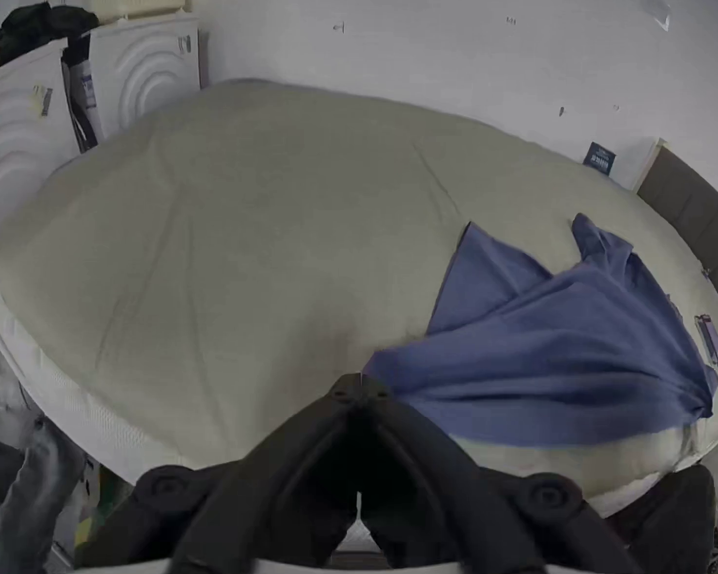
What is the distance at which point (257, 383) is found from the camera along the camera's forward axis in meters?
0.205

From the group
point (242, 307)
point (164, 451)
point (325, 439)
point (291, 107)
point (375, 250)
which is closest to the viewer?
point (325, 439)

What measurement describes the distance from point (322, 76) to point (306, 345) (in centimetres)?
112.3

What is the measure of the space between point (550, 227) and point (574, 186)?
0.404 metres

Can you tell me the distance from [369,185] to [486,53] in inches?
35.89

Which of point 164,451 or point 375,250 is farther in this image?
point 375,250

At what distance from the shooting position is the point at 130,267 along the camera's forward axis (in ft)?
0.811

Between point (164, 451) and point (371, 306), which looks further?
point (371, 306)

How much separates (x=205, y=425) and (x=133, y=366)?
0.294 ft

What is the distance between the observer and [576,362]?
234 millimetres

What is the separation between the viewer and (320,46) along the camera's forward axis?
0.801m

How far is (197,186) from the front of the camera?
1.143ft

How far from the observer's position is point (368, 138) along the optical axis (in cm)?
53.3

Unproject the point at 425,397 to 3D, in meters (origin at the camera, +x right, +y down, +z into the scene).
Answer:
(0.053, 0.090, 0.209)

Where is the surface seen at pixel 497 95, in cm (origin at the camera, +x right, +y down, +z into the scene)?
(55.2, -74.9, 83.0)

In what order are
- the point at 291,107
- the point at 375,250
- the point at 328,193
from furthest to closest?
the point at 291,107 > the point at 328,193 > the point at 375,250

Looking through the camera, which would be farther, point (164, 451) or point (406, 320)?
point (406, 320)

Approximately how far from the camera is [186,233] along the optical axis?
0.945ft

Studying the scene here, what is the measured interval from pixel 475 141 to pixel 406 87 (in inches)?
17.77

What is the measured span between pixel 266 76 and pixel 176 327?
1190mm

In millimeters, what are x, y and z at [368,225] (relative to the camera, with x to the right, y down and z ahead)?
(12, -77, 337)

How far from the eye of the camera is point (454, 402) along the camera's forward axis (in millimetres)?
207

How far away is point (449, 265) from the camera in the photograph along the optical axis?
0.314 metres
